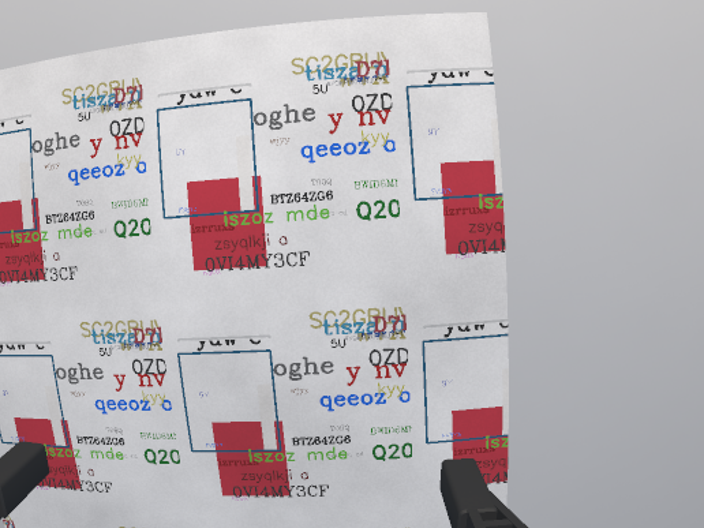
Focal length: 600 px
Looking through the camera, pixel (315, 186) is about 0.194 m away.
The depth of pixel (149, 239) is 0.197 m.
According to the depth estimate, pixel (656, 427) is 0.201 m from the camera.
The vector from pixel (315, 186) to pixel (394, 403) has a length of 0.078 m.
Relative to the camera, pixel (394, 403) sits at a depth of 0.202 m.
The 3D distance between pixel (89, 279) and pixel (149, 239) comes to 0.028 m.
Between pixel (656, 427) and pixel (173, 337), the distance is 0.181 m.
